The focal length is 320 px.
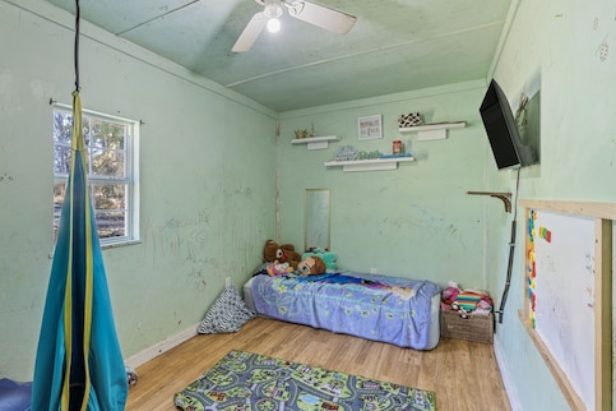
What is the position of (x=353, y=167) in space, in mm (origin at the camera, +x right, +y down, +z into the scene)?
(539, -475, 4077)

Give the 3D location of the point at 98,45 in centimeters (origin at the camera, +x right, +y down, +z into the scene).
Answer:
(-151, -115, 215)

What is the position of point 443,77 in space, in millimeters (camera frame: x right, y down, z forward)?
(1340, -1306, 3394)

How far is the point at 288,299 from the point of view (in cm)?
346

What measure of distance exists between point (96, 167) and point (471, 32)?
2.97 metres

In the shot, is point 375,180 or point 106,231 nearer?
point 106,231

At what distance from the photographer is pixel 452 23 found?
235cm

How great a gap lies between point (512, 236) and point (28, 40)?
3216 mm

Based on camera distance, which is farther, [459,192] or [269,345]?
[459,192]

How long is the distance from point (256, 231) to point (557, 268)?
3168 mm

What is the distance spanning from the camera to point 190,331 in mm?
3032

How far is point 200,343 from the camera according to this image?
2.93m

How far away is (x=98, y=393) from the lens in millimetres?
1540

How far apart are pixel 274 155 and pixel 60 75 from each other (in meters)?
2.78

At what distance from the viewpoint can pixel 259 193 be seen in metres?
4.11

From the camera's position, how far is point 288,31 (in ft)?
7.57

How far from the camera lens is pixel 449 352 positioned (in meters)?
2.99

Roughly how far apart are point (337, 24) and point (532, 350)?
78.1 inches

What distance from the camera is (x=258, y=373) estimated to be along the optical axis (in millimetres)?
2481

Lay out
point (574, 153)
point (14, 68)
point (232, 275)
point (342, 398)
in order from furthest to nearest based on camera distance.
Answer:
point (232, 275), point (342, 398), point (14, 68), point (574, 153)

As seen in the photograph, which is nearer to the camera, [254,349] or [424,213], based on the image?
[254,349]

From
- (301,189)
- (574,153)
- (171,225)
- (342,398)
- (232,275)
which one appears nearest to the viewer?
(574,153)

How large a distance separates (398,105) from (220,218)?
7.96 feet
